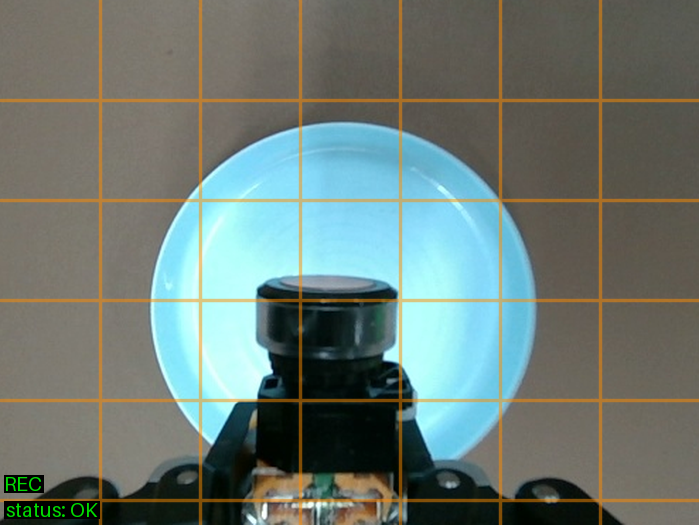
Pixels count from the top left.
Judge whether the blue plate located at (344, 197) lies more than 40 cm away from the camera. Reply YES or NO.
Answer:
NO.
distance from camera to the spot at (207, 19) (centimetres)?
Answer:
Somewhere near 26.1 cm.
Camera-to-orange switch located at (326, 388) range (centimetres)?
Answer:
The camera is 13.1 cm from the orange switch located at (326, 388).
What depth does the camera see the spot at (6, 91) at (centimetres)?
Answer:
Approximately 26.5 cm.
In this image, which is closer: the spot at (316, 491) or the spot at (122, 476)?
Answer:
The spot at (316, 491), it seems.
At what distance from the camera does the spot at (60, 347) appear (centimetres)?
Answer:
The camera is 28.8 cm from the spot at (60, 347).
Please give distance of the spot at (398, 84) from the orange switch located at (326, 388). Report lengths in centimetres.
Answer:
Looks like 18.2 cm.
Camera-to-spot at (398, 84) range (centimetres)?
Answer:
Roughly 26.7 cm from the viewpoint.
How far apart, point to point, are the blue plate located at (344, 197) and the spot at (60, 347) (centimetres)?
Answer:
~16.8 cm
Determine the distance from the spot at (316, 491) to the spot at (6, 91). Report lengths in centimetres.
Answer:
It's about 25.1 cm.
